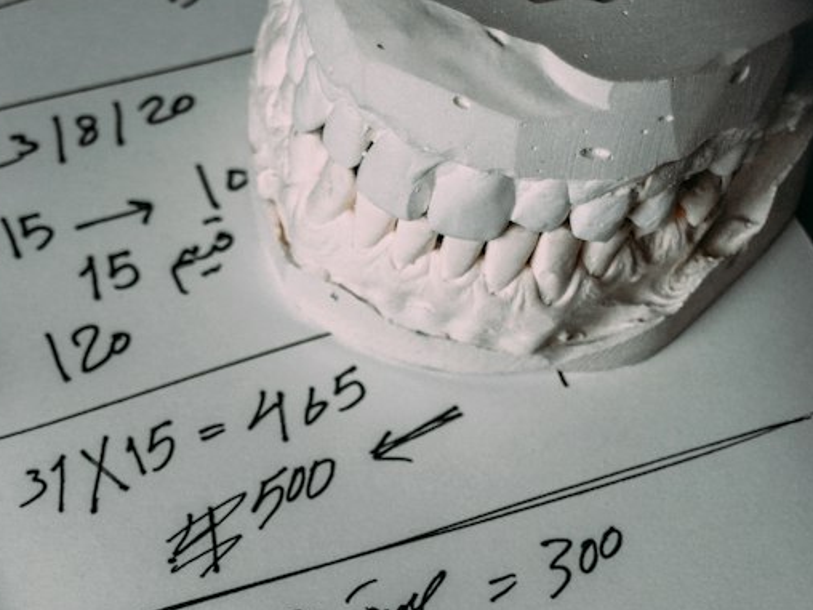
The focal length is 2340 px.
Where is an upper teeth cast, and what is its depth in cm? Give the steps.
Location: (516, 122)
Edge pixels: (256, 64), (799, 184)
Size in pixels = √((799 - 256)² + (184 - 64)²) = 556 px
Real size ≈ 5.9 cm
Distance = focal length × real size / size in pixels = 2340 × 5.9 / 556 = 24.8 cm
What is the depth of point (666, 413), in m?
0.27
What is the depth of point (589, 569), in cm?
26.4
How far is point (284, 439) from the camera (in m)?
0.27
